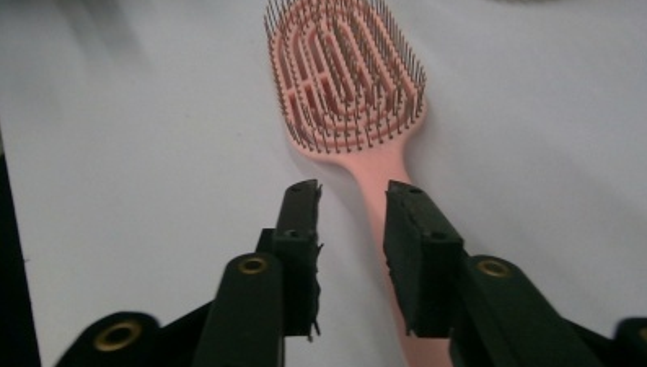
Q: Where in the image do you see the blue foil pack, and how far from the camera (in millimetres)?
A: not in view
Q: In this picture, how far from the camera is the brush?
A: 187 mm
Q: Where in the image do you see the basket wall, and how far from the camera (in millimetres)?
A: not found
